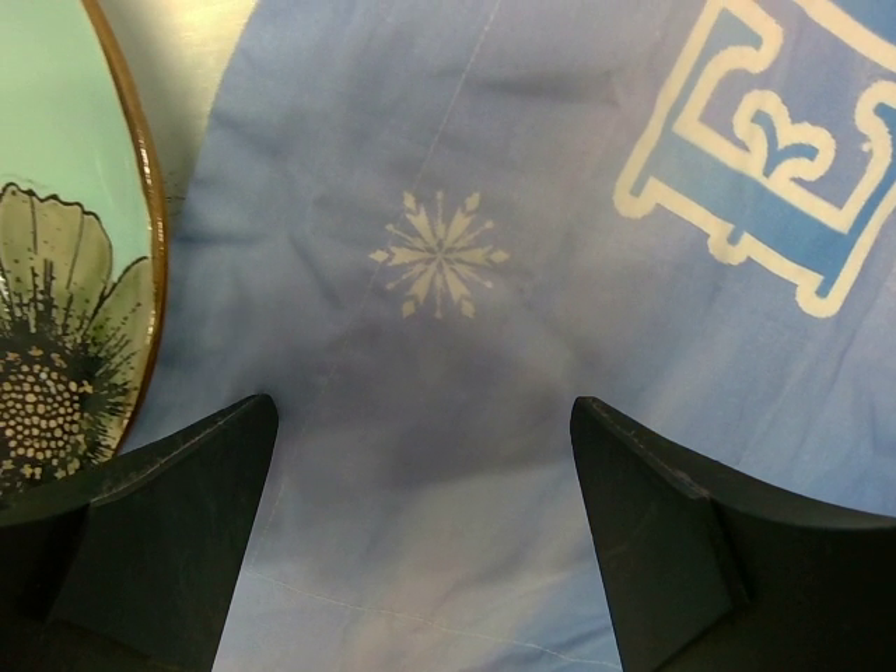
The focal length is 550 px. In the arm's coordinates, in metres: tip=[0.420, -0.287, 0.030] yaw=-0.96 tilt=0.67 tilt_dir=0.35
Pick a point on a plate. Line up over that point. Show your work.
Plate: pixel (81, 202)
Going straight down, the gripper lands at: (420, 404)
Offset right in the picture ≈ -0.078 m
Offset up in the picture ≈ 0.054 m
Picture right, in the arm's axes = (cos(yaw), sin(yaw)) = (cos(-0.96), sin(-0.96)) = (0.574, -0.819)
Picture up, in the arm's axes = (-sin(yaw), cos(yaw)) = (0.819, 0.574)
Move = offset right × picture right + offset up × picture up = -0.078 × (0.574, -0.819) + 0.054 × (0.819, 0.574) = (-0.001, 0.095) m
New position = tip + move = (0.420, -0.287) + (-0.001, 0.095) = (0.419, -0.192) m
Distance to move = √((-0.001)² + 0.095²) = 0.095 m
Lined up before the move (within 0.02 m)? 0.095 ≥ 0.02, so no
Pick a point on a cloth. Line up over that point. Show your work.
Cloth: pixel (471, 216)
Going straight down, the gripper lands at: (420, 404)
Offset right in the picture ≈ 0.013 m
Offset up in the picture ≈ 0.051 m
Picture right, in the arm's axes = (cos(yaw), sin(yaw)) = (cos(-0.96), sin(-0.96)) = (0.574, -0.819)
Picture up, in the arm's axes = (-sin(yaw), cos(yaw)) = (0.819, 0.574)
Move = offset right × picture right + offset up × picture up = 0.013 × (0.574, -0.819) + 0.051 × (0.819, 0.574) = (0.049, 0.019) m
New position = tip + move = (0.420, -0.287) + (0.049, 0.019) = (0.469, -0.268) m
Distance to move = √(0.049² + 0.019²) = 0.053 m
Lined up before the move (within 0.02 m)? 0.053 ≥ 0.02, so no
